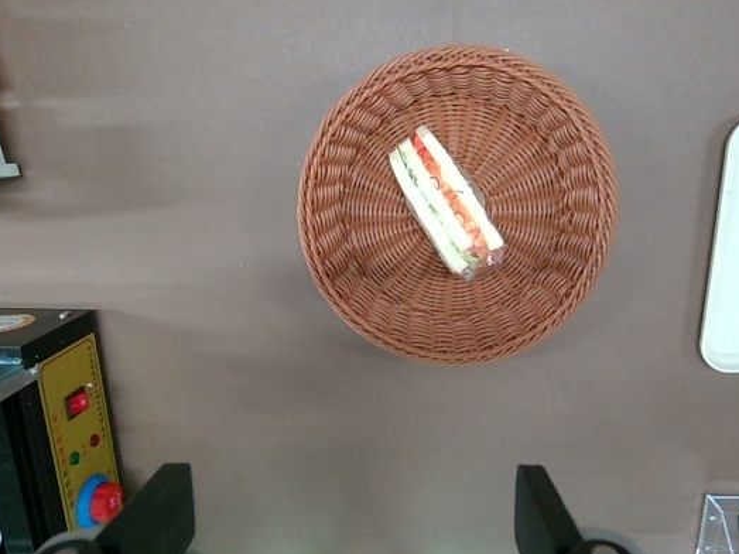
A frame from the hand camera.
(1) Give me the width of the round reddish-brown wicker basket at [366, 281], please. (Unit: millimetres) No need to be exact.
Solution: About 288 millimetres
(2) Tell me how far into the scene the round reddish-brown wicker basket at [366, 281] sits, measured from the camera. (Unit: millimetres) No need to be exact.
Solution: About 566 millimetres
